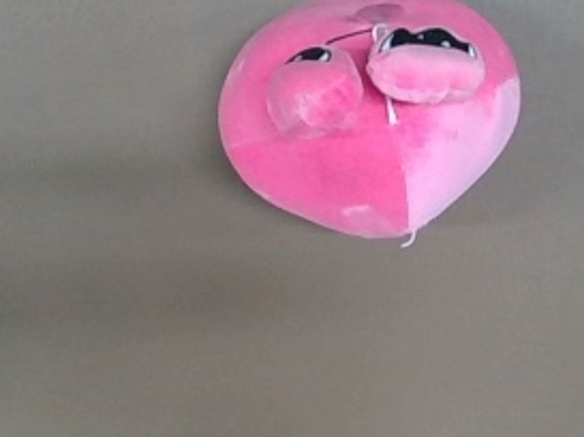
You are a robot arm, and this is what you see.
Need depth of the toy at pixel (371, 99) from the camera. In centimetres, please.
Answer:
43.5 centimetres
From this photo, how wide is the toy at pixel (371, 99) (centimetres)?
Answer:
16.7 centimetres
